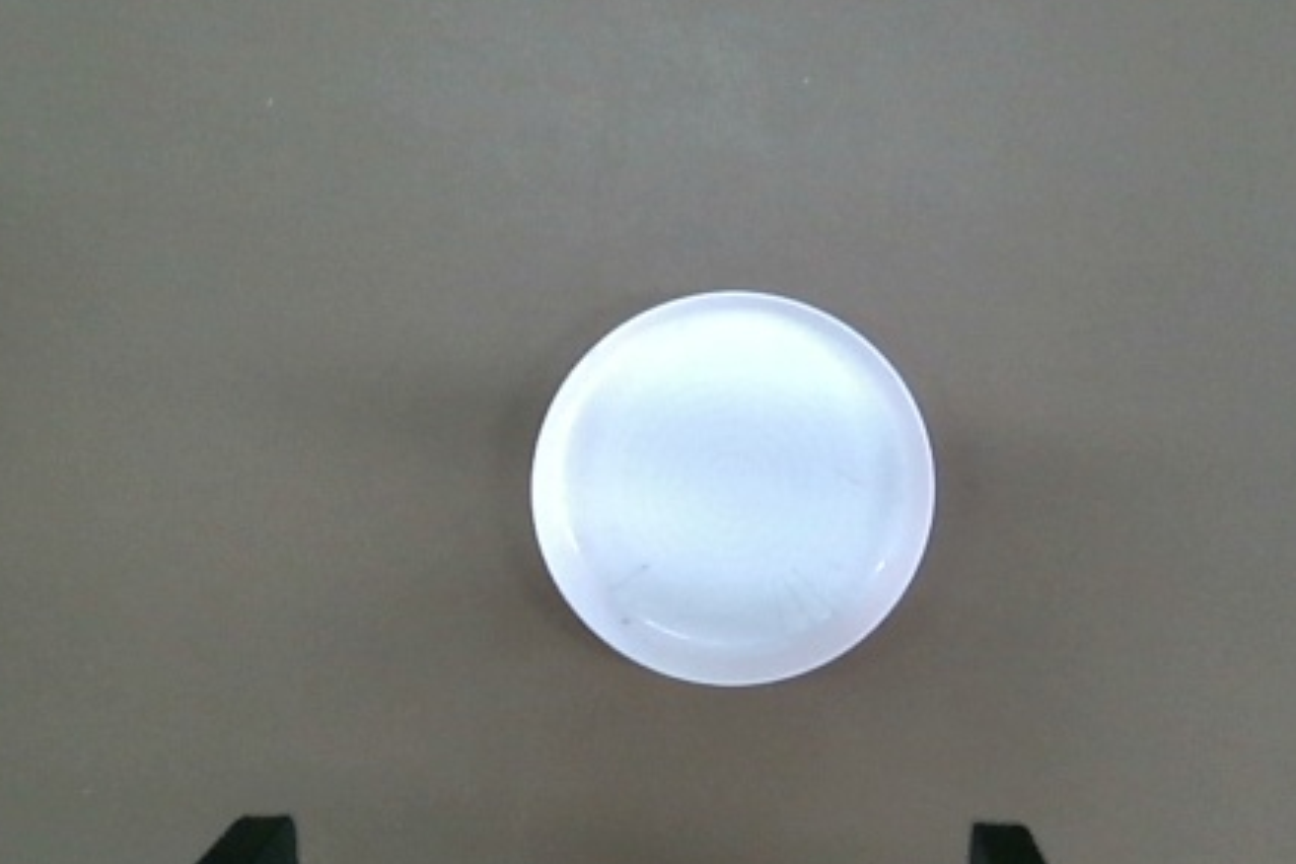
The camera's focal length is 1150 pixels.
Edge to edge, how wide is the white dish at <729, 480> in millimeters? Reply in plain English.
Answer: Close to 186 millimeters.
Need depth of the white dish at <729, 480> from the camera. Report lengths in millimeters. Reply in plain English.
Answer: Roughly 540 millimeters from the viewpoint.
